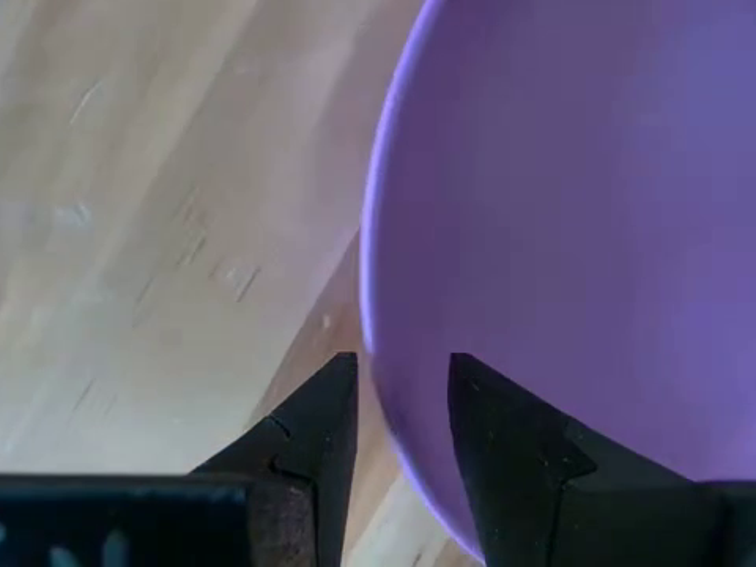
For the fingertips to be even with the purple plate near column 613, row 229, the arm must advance 0.040 metres.
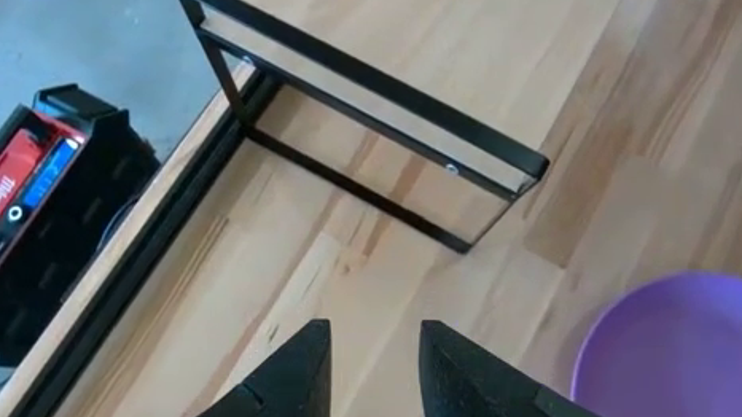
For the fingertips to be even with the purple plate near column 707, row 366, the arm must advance 0.224 metres.
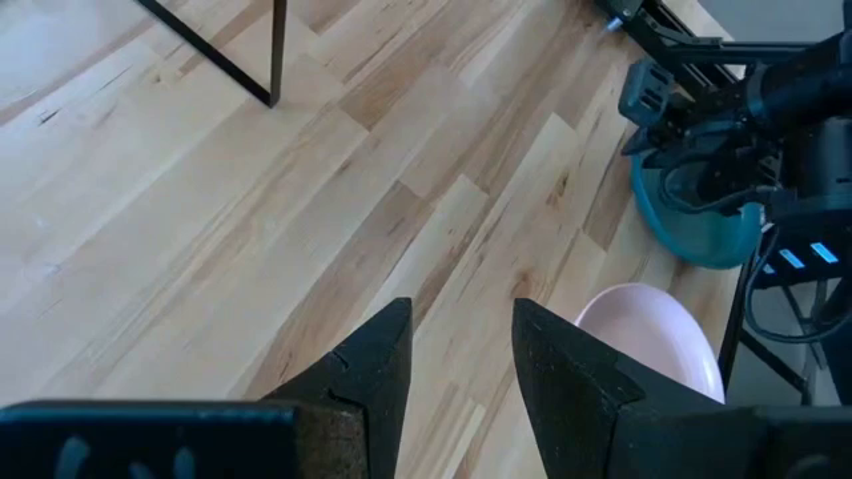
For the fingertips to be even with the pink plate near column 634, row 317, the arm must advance 0.297 metres.
